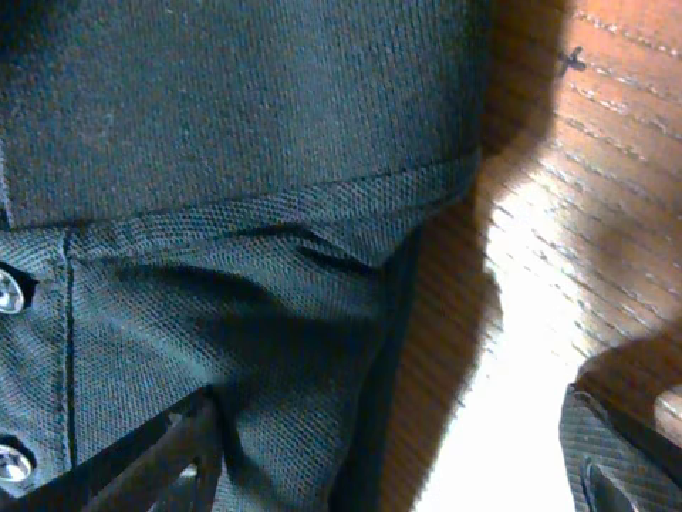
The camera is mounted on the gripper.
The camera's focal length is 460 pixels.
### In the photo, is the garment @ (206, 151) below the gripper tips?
No.

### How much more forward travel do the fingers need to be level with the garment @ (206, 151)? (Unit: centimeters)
That'd be 0.8cm.

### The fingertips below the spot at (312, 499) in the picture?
No.

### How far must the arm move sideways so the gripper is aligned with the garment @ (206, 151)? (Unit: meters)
Close to 0.032m left.

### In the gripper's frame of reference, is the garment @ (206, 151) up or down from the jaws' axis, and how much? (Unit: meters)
It's 0.054m up in the gripper's frame.

